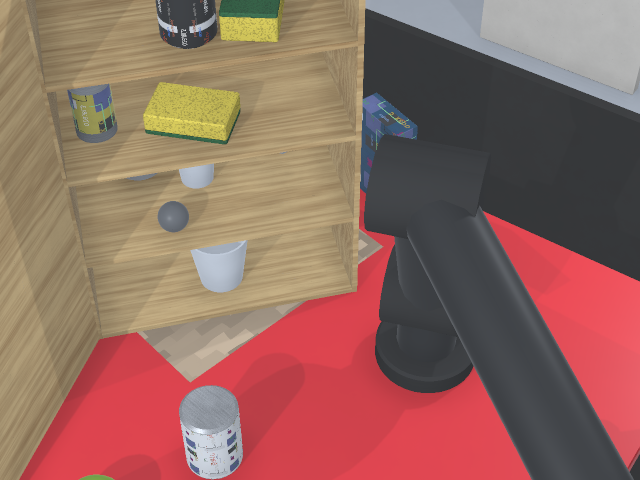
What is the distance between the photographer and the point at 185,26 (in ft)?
4.253

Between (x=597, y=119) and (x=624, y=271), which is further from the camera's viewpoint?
(x=624, y=271)

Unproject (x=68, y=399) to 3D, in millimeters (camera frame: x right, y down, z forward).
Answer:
(-345, 219, 1531)

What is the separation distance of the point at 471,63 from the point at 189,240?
0.624 meters

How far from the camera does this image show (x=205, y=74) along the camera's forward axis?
153.4 centimetres

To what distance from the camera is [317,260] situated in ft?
5.571

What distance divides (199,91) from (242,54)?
156mm

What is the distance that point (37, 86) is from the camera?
1.265 meters

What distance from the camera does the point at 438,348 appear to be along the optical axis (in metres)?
1.510

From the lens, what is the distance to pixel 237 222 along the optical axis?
1545mm

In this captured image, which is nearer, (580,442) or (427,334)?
(580,442)

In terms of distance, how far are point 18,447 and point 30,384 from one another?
8.3cm

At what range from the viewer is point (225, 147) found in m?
1.429

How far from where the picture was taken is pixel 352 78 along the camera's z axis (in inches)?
55.20

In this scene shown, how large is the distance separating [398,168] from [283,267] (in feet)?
1.802

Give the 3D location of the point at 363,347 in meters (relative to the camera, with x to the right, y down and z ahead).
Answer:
(0.062, 0.153, 1.591)

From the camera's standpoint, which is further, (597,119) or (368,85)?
(368,85)
